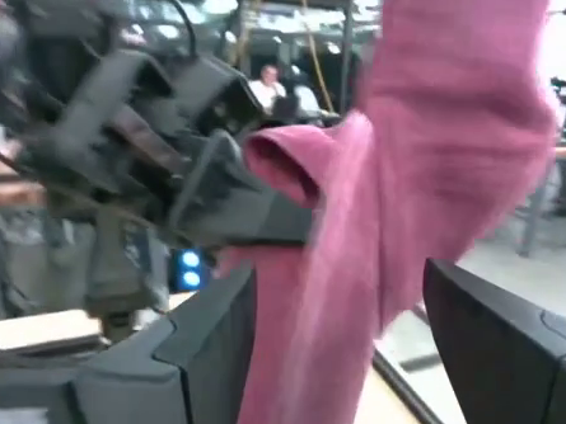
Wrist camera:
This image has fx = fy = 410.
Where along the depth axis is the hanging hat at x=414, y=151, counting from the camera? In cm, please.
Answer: 15.7 centimeters
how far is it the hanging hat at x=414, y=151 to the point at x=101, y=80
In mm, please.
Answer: 133 millimeters
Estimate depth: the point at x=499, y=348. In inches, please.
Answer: 2.7 inches
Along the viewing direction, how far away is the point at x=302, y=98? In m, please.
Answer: 4.810 meters
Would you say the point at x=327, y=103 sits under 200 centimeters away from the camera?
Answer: no
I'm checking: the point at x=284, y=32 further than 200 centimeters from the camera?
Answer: yes
